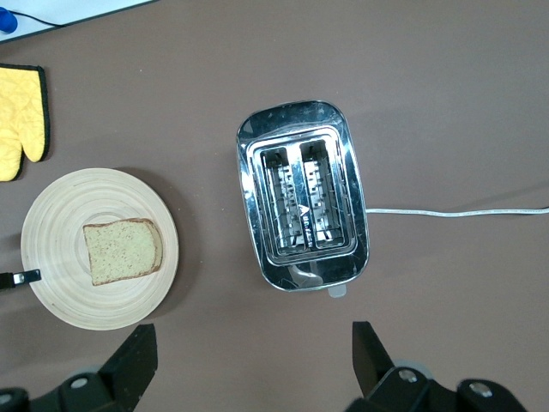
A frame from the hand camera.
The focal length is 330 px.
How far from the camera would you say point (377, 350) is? 12.1 cm
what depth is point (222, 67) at 61.7 cm
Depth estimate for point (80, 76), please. 64.2 cm
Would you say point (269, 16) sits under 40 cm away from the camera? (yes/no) No
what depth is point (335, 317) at 62.4 cm
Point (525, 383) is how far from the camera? 60.2 cm
